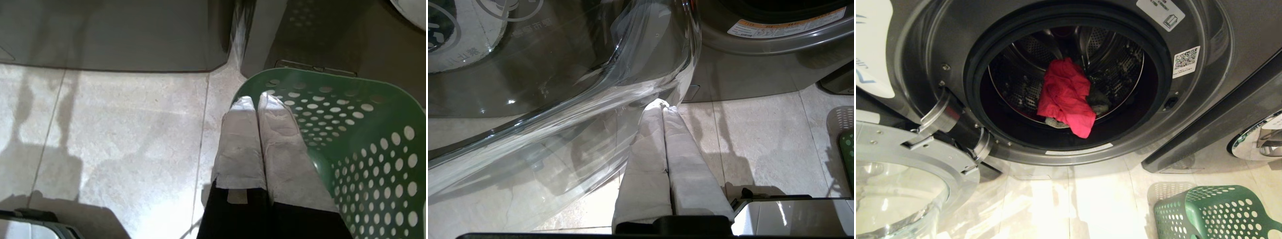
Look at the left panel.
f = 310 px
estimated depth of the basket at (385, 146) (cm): 50
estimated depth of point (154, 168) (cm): 70
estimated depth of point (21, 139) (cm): 72
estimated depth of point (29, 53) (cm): 69
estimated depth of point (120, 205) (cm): 68
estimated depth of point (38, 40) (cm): 63
